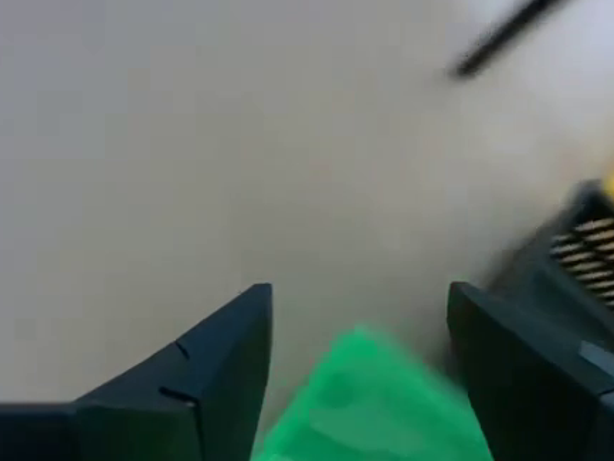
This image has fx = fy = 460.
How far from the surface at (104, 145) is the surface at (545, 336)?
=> It's about 7.9in.
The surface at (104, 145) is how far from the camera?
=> Somewhere near 8.5in.
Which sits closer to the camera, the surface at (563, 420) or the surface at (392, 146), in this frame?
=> That would be the surface at (563, 420).
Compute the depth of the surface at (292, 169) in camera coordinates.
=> 9.1in from the camera.
